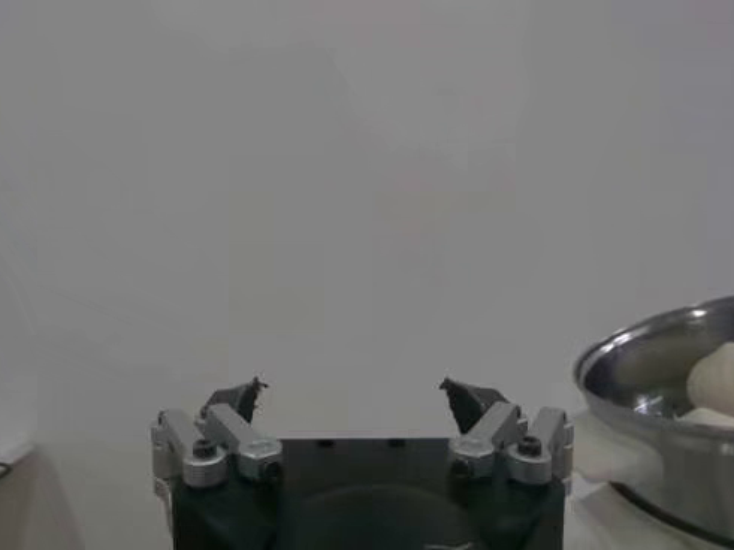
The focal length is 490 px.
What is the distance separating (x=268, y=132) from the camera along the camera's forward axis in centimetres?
62.5

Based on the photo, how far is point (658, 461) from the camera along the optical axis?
316mm

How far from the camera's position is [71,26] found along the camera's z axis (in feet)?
1.940

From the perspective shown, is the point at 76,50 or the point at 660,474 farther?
the point at 76,50

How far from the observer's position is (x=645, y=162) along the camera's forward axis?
26.37 inches

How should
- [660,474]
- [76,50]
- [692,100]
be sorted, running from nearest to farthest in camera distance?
1. [660,474]
2. [76,50]
3. [692,100]

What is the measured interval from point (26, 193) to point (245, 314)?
33.2cm

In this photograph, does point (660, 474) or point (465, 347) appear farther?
point (465, 347)

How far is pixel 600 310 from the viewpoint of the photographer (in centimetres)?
68.4

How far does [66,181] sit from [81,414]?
31.9 cm

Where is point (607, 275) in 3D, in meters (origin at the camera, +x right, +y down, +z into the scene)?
(0.318, 0.001, 0.680)

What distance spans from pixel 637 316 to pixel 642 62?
0.330 meters

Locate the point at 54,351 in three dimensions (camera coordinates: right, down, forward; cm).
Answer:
(-42.8, 10.5, 63.5)

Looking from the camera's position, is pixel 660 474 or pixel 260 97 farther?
pixel 260 97

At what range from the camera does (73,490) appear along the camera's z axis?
2.162 ft

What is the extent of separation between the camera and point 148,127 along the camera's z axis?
0.613 m

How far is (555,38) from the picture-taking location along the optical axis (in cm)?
64.3

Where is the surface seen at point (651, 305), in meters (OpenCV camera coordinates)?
(0.379, 0.041, 0.689)

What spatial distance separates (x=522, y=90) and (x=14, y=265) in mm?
709

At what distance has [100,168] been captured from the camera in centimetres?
61.4

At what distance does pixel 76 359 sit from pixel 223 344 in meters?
0.204

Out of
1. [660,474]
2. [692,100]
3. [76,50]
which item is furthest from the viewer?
[692,100]

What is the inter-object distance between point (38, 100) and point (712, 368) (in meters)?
0.797
